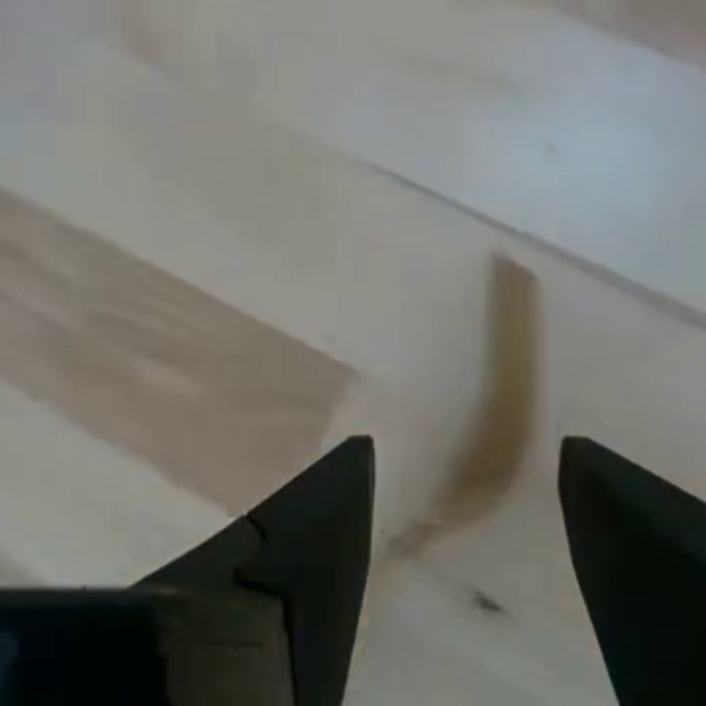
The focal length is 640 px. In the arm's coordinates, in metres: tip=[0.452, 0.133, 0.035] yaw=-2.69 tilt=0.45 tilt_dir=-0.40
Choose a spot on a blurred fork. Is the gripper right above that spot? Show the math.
Blurred fork: at (499, 393)
Going straight down, the gripper lands at: (505, 436)
Error right in the picture ≈ -0.001 m
Error up in the picture ≈ 0.009 m
Picture right, in the arm's axes = (cos(yaw), sin(yaw)) = (cos(-2.69), sin(-2.69)) = (-0.900, -0.436)
Picture up, in the arm's axes = (-sin(yaw), cos(yaw)) = (0.436, -0.900)
Move = error right × picture right + error up × picture up = -0.001 × (-0.900, -0.436) + 0.009 × (0.436, -0.900) = (0.005, -0.008) m
Target = tip + move = (0.452, 0.133) + (0.005, -0.008) = (0.457, 0.125) m
Length of the move = √(0.005² + (-0.008)²) = 0.009 m
Lined up (within 0.02 m)? 0.009 < 0.02, so yes
